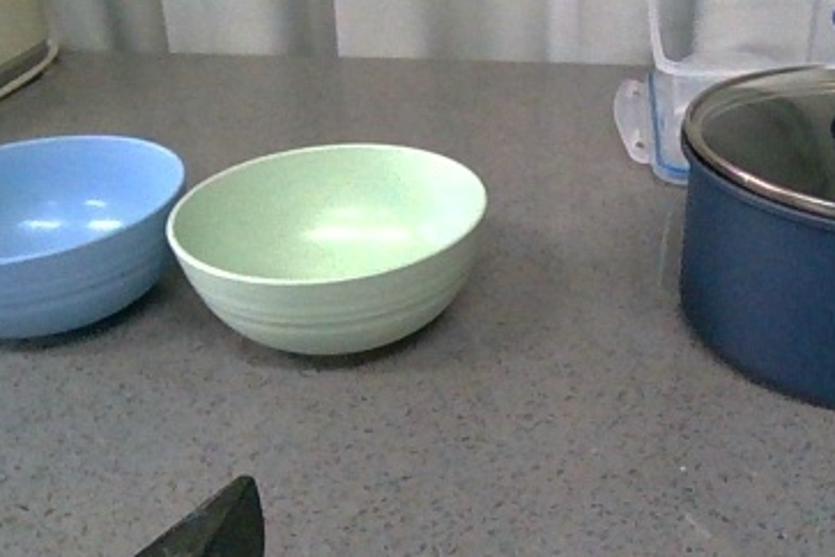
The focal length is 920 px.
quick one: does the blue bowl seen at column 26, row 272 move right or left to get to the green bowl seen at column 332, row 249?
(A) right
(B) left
A
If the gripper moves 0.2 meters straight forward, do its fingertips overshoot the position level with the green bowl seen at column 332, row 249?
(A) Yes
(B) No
B
